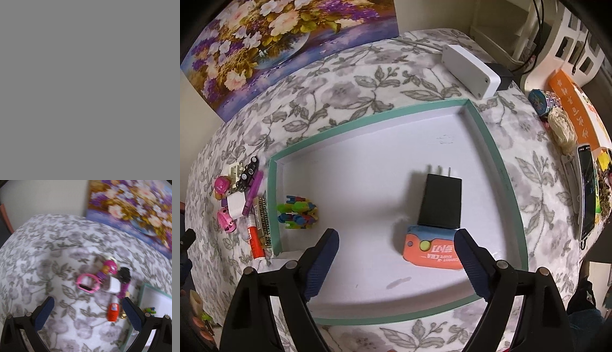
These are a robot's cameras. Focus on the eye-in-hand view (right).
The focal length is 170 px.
Determine whether the black plug adapter @ x=440, y=203 is narrower than 3 in. (Y/N)

Y.

Depth reading at the black plug adapter @ x=440, y=203? Round it.

Depth: 6 in.

